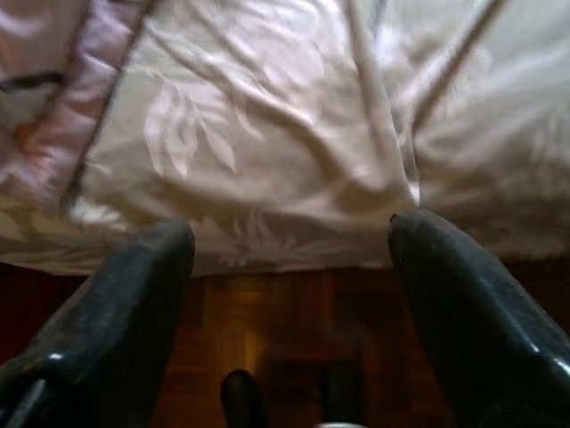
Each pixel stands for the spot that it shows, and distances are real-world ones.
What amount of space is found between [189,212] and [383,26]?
10.01 inches

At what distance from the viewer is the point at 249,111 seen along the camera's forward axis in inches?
13.23

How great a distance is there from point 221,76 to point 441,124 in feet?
0.688

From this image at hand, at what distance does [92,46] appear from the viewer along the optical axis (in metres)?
0.314

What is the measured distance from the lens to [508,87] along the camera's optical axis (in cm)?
30.4

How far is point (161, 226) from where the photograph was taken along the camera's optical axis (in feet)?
0.292

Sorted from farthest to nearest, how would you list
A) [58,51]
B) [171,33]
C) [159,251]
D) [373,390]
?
[373,390] > [171,33] > [58,51] > [159,251]

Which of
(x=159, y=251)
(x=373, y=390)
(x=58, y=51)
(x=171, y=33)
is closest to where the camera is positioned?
(x=159, y=251)

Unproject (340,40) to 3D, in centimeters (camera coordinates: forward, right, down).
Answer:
(32.9, 5.6, -15.9)

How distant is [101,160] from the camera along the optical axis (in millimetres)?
347

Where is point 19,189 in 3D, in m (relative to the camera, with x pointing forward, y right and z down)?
(0.318, -0.234, -0.019)

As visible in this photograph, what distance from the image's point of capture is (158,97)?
1.150ft

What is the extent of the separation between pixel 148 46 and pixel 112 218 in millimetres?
175

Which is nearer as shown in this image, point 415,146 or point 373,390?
point 415,146

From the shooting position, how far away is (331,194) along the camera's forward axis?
1.068ft

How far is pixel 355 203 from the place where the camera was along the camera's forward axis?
0.322 m

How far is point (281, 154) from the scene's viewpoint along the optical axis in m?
0.333

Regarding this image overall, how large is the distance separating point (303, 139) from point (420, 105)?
10.9 cm

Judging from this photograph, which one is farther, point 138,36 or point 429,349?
point 138,36

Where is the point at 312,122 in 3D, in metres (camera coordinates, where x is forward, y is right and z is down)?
(0.327, 0.029, -0.081)

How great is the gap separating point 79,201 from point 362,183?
0.277 m

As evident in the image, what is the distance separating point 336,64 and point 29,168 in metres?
0.294
